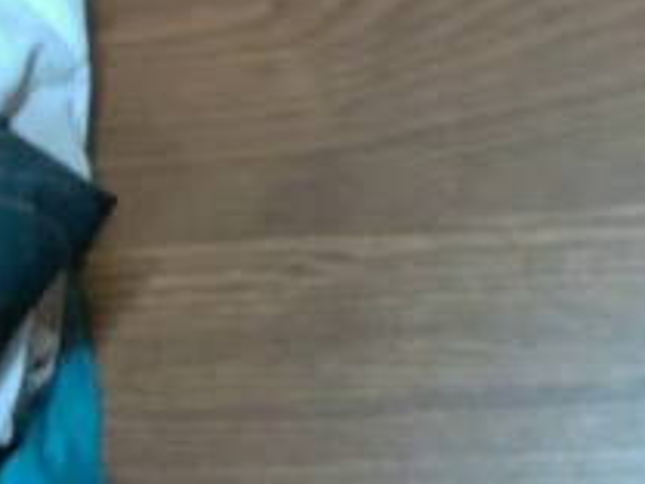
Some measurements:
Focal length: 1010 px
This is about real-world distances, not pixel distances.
Say how far pixel (165, 183) is from pixel (624, 94).
roughly 7.9 inches
Pixel (245, 131) closer than pixel (637, 362)? Return a boolean.
false
Could you estimate how far pixel (624, 94) is from the camera?
roughly 16.6 inches
what is distance of pixel (220, 100) to the camera
roughly 18.1 inches
What is the true 3D distance from pixel (217, 426) to pixel (597, 454)?
roughly 5.8 inches
For the log: distance between pixel (220, 100) and pixel (637, 362)?
roughly 8.5 inches
